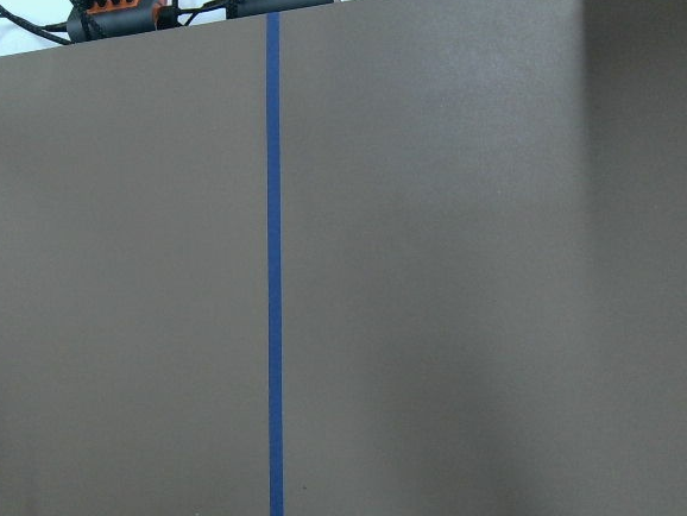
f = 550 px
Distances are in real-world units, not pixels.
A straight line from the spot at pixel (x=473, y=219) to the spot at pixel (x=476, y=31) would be 5 inches long.
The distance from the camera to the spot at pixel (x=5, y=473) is 17 inches.
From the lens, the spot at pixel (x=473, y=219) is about 15 inches away.
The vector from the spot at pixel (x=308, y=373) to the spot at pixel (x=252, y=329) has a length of 2 inches.
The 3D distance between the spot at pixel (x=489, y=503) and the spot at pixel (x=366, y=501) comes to 3 inches.
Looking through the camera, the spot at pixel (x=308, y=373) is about 15 inches away.
